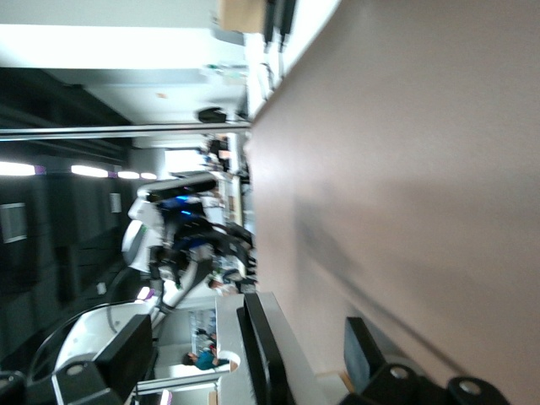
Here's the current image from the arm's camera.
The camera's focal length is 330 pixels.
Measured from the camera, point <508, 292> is 20.0 cm away.
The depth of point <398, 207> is 31.5 cm.
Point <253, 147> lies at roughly 131.5 cm from the camera.
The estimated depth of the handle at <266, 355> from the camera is 19.3 cm.
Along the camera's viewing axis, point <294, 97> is 66.5 cm out.
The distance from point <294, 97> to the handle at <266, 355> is 56.6 cm.
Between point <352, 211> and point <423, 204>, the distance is 15.2 cm.
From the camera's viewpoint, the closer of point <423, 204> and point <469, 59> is point <469, 59>.
